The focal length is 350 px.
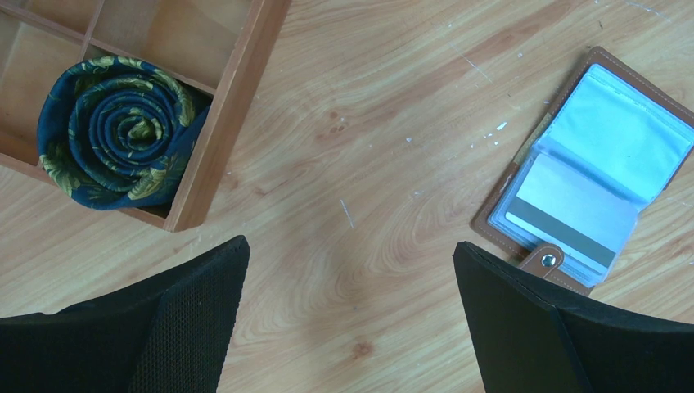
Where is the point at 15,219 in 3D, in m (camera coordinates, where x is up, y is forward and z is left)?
(-0.015, 0.259, 0.250)

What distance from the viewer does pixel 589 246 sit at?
0.252 meters

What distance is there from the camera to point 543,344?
80 mm

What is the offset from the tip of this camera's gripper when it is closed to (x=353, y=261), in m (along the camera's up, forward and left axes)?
(-0.027, 0.115, -0.001)

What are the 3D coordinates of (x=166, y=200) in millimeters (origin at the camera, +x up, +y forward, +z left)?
(0, 219, 116)

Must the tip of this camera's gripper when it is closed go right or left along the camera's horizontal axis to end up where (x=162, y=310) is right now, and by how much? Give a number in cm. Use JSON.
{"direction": "left", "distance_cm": 4.4}

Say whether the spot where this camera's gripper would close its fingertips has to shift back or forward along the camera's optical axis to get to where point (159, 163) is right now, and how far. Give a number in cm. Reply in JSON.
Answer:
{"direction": "forward", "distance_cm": 3.5}

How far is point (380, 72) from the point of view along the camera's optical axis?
0.850 feet

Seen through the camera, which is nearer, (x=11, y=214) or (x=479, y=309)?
(x=479, y=309)

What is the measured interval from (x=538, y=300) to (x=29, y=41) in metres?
0.351

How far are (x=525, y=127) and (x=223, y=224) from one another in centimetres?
23.6

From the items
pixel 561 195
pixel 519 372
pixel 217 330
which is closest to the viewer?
pixel 519 372

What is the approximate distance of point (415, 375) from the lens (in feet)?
0.882

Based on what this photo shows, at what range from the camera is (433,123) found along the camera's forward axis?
0.261 m

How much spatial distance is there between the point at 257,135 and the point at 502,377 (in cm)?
21.8

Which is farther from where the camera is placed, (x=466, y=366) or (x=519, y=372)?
(x=466, y=366)

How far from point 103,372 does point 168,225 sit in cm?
16.3

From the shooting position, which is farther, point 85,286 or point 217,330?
point 85,286

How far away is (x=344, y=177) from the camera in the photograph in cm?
26.2

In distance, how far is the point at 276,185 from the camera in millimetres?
261

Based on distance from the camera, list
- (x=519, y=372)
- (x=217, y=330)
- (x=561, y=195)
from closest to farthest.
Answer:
(x=519, y=372), (x=217, y=330), (x=561, y=195)

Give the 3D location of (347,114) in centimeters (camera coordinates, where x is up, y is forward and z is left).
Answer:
(6.3, 26.0, 0.4)

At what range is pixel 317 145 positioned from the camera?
260 mm

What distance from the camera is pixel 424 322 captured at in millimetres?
267

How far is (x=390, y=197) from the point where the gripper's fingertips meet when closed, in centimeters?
11.9

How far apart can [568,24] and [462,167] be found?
13.2 centimetres

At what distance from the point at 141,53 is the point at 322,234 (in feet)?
0.601
